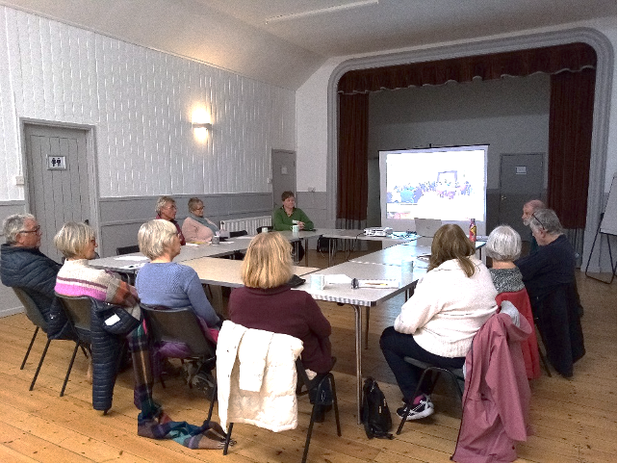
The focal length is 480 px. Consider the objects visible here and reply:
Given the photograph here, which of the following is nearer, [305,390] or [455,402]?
[305,390]

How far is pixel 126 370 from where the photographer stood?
133 inches

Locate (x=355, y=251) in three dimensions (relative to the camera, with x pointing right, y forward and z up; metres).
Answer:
(0.85, 8.73, -0.36)

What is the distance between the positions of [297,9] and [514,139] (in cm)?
564

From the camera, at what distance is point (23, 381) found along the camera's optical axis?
314 cm

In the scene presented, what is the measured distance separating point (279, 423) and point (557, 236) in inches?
92.2

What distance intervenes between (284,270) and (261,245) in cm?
16

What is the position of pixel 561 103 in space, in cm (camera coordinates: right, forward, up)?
(369, 702, 188)

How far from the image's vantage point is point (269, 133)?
8469 millimetres

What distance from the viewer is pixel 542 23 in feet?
21.9

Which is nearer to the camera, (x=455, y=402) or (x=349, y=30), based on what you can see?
(x=455, y=402)

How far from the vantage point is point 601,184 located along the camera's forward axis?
6566 mm

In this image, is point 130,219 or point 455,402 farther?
point 130,219

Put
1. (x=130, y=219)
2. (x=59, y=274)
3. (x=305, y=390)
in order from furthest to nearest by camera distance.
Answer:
1. (x=130, y=219)
2. (x=59, y=274)
3. (x=305, y=390)

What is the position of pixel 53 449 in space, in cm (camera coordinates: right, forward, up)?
(-123, 231, -105)

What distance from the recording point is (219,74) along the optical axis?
287 inches

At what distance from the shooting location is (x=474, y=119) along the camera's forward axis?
32.8ft

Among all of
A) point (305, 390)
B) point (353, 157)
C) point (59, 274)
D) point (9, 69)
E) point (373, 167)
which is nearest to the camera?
point (305, 390)

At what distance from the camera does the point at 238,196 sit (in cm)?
784

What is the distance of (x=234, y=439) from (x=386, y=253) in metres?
2.21

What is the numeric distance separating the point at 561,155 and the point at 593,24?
178cm

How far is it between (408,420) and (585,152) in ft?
19.0

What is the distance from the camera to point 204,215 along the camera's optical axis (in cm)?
716
